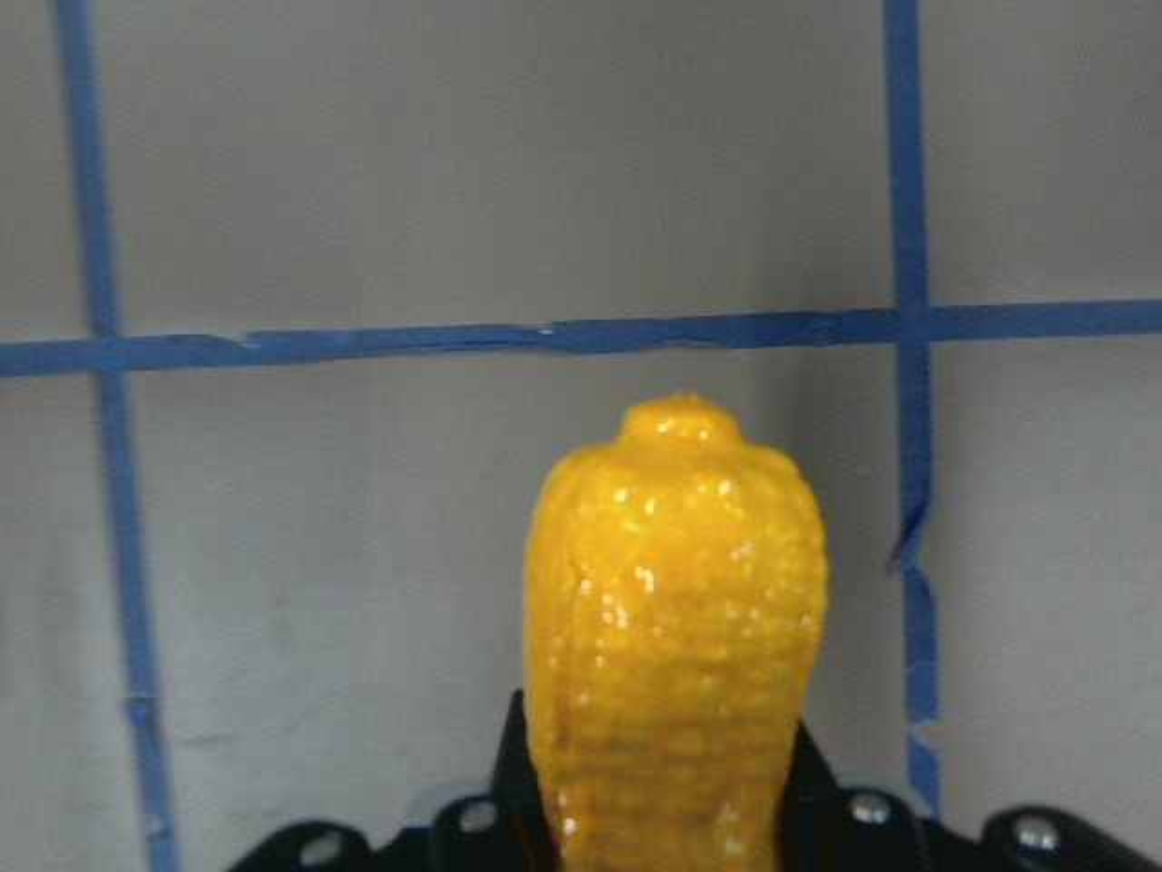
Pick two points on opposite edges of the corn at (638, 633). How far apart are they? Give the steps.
Actual span: about 4.6 cm
Edges: (525, 633), (819, 633)
Span in the image = 819 - 525 = 294 px
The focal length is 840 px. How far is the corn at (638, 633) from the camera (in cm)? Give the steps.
Depth = focal length * actual span / span in the image = 840 * 4.6 / 294 = 13.1 cm
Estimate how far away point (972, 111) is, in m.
0.235
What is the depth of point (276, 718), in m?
0.252
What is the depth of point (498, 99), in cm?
23.7
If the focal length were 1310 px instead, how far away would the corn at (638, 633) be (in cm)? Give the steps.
Depth = focal length * actual span / span in the image = 1310 * 4.6 / 294 = 20.5 cm
